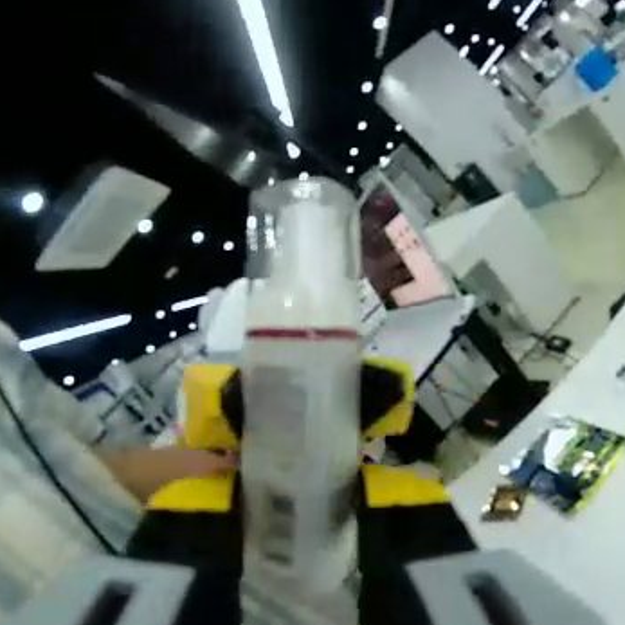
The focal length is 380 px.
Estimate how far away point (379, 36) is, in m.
3.382
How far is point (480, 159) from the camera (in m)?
3.781
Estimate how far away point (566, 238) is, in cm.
240.2
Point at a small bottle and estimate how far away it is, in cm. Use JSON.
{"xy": [305, 350], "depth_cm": 9.0}
